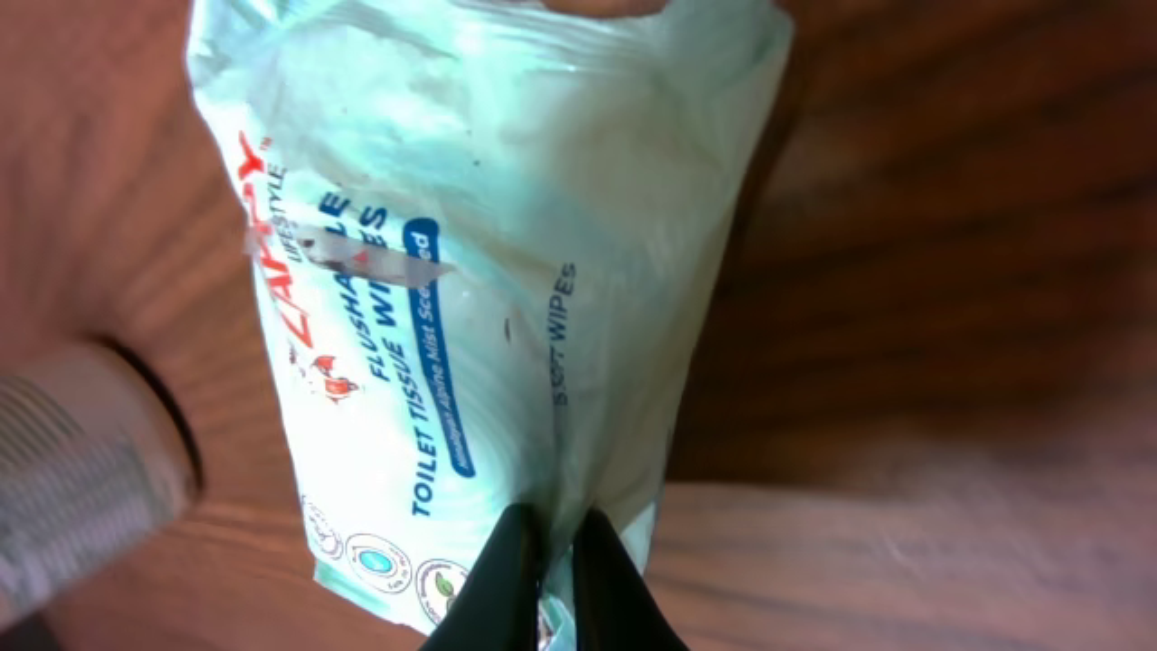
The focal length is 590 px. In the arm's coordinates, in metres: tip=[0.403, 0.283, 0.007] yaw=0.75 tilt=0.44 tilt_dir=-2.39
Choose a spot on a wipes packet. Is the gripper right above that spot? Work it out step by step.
Wipes packet: at (489, 150)
Spot straight below the gripper: (611, 477)
Error right in the picture ≈ -0.017 m
Error up in the picture ≈ 0.058 m
Picture right, in the arm's axes = (cos(yaw), sin(yaw)) = (cos(0.75), sin(0.75)) = (0.732, 0.682)
Picture up, in the arm's axes = (-sin(yaw), cos(yaw)) = (-0.682, 0.732)
Move = error right · picture right + error up · picture up = -0.017 · (0.732, 0.682) + 0.058 · (-0.682, 0.732) = (-0.052, 0.031) m
Target = tip + move = (0.403, 0.283) + (-0.052, 0.031) = (0.351, 0.314) m
Length of the move = √((-0.052)² + 0.031²) = 0.061 m
Lined up (within 0.02 m)? 0.061 ≥ 0.02, so no
